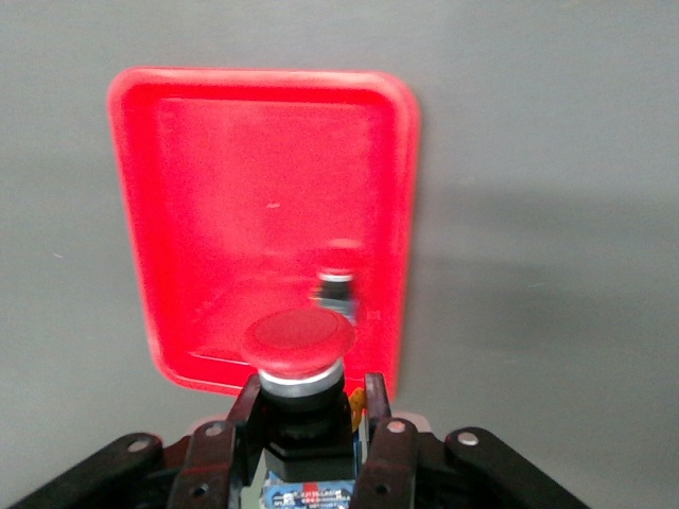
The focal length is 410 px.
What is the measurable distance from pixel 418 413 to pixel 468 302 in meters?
0.147

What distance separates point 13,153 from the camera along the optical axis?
1.393 feet

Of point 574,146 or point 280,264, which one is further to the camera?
point 280,264

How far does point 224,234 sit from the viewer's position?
41.6 centimetres

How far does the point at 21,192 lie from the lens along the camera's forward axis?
441 millimetres

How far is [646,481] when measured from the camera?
43.4 cm

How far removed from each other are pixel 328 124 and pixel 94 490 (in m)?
0.314

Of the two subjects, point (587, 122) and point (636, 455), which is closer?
point (587, 122)

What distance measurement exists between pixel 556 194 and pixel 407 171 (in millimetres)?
127

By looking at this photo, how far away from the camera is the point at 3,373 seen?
56.1 centimetres

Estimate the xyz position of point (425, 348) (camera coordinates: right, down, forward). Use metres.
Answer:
(0.085, 0.091, 0.421)

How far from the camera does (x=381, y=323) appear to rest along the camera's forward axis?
0.409m

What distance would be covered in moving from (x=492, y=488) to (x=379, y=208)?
298 millimetres

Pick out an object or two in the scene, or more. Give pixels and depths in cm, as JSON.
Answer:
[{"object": "red button", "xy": [298, 346], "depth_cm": 13.6}]

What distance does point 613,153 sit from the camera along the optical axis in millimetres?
323

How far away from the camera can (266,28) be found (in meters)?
0.335

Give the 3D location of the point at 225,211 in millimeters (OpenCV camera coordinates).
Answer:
(-116, -47, 406)

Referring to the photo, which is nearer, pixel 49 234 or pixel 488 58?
pixel 488 58
